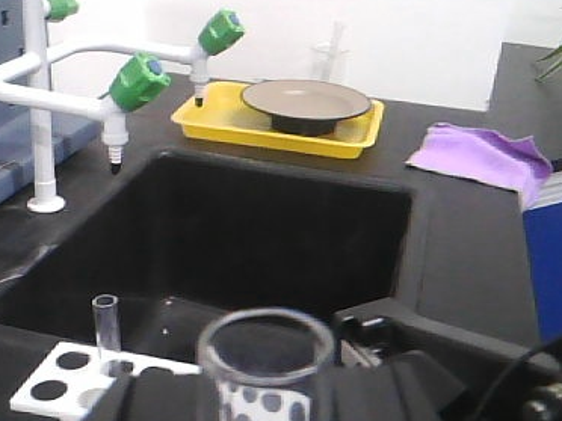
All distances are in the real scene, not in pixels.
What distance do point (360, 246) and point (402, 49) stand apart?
55.5 centimetres

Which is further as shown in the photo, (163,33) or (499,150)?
(163,33)

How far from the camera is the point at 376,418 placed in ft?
0.339

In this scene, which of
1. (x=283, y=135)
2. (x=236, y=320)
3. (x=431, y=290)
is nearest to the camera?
(x=236, y=320)

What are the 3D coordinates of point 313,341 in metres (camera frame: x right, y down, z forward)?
(0.005, 0.020, 0.115)

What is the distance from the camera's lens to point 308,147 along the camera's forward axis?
116.1cm

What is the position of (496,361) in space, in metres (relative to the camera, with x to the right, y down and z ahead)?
(0.069, 0.048, 0.237)

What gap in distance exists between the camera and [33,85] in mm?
859

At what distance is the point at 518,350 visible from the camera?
0.245 m

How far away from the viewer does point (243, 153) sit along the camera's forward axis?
1.139 m

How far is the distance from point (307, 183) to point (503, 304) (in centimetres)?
36.1

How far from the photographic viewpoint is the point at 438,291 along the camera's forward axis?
80.9 centimetres

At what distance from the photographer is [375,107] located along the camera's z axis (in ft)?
4.376

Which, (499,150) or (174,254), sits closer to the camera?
(174,254)

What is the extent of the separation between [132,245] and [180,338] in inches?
5.94

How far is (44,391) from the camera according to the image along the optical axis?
47.4 centimetres

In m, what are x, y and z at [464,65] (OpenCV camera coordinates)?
(0.352, -0.278, 1.446)

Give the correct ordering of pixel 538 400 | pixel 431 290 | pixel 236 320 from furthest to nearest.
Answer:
1. pixel 431 290
2. pixel 538 400
3. pixel 236 320

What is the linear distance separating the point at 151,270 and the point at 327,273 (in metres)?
0.263

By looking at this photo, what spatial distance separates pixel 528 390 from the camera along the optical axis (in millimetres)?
216

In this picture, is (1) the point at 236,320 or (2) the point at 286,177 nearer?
(1) the point at 236,320

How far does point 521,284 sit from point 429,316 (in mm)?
141

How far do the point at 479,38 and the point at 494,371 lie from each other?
128.3 centimetres
